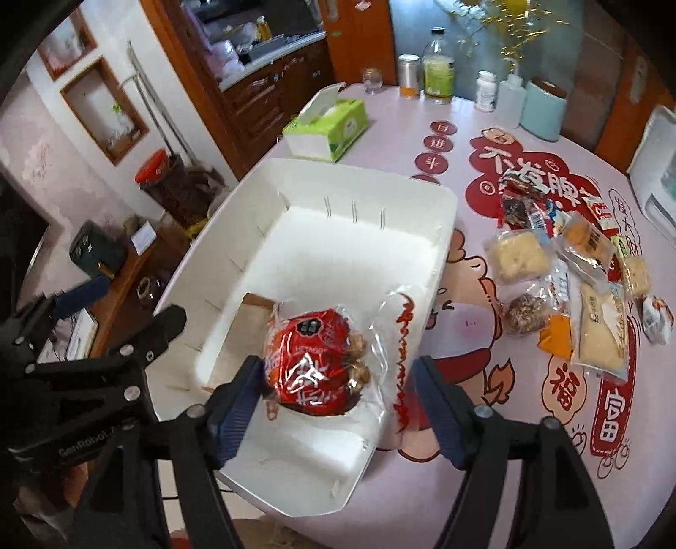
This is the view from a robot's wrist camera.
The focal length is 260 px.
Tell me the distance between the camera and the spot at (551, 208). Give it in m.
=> 0.263 m
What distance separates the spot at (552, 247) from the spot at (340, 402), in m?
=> 0.334 m
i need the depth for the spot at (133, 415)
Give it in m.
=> 0.063 m
